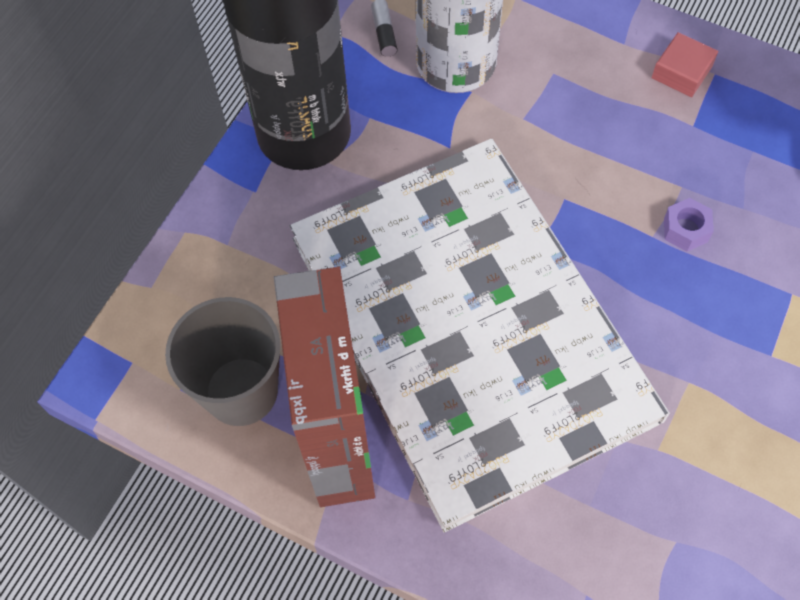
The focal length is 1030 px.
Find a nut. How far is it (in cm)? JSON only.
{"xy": [692, 214], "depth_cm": 77.5}
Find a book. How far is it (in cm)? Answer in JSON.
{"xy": [477, 333], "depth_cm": 72.2}
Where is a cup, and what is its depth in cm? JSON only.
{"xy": [226, 359], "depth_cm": 73.0}
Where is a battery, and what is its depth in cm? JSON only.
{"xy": [384, 28], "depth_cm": 85.0}
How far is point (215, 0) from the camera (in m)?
2.120
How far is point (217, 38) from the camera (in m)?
2.076
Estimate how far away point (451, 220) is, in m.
0.763
